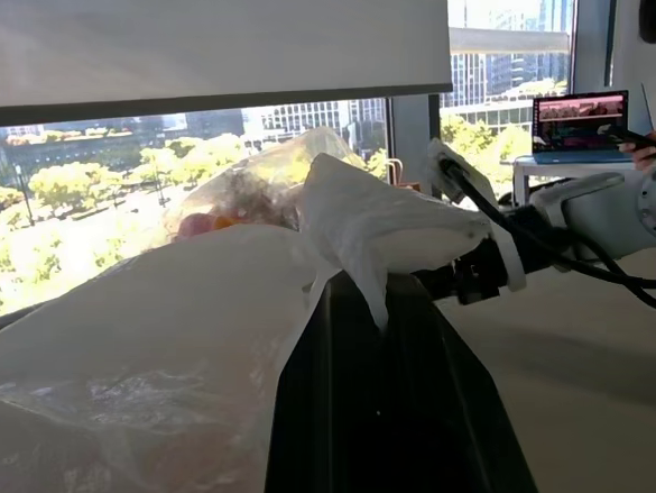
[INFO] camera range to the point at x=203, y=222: 24 inches.
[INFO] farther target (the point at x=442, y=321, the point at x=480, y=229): The point at x=480, y=229.
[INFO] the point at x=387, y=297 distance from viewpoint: 3 inches.
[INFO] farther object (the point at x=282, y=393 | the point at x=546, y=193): The point at x=546, y=193.
